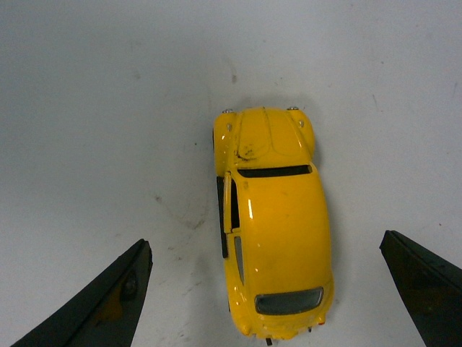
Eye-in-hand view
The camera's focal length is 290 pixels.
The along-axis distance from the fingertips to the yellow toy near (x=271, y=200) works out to 0.4 in.
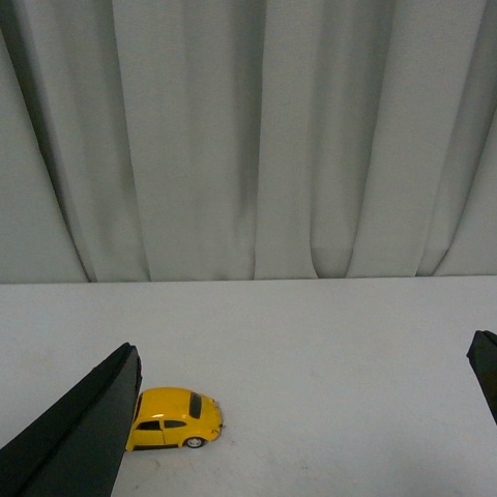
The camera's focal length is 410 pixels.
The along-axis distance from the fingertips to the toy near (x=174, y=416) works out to 6.0 in.
